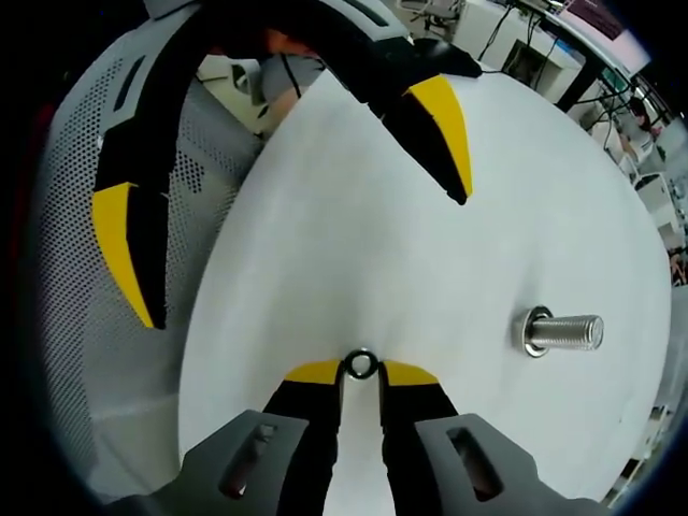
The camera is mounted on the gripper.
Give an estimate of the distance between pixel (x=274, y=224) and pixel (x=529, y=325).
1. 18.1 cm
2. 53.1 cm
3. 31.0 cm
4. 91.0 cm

1. 18.1 cm

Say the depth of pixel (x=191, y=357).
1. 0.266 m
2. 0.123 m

2. 0.123 m

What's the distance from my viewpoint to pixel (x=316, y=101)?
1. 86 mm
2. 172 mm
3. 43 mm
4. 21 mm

2. 172 mm

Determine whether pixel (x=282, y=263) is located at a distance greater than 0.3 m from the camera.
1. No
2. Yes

1. No

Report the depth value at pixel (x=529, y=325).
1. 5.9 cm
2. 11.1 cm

2. 11.1 cm

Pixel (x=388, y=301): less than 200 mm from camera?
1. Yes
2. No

1. Yes

